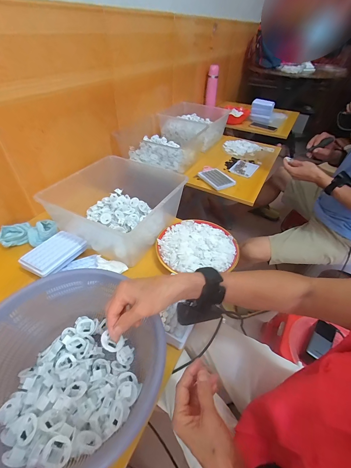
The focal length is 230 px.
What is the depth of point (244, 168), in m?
0.992
